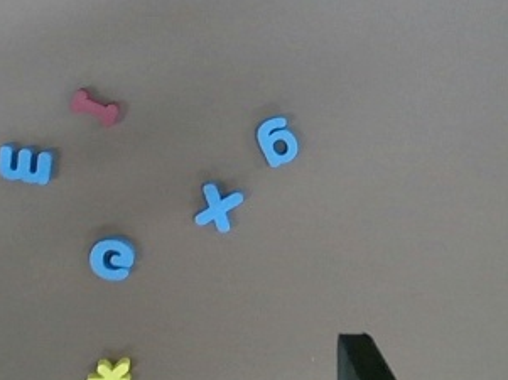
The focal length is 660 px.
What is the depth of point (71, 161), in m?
0.462
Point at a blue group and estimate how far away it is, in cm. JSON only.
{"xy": [113, 255], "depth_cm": 47.2}
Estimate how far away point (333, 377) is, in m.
0.496
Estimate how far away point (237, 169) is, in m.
0.460
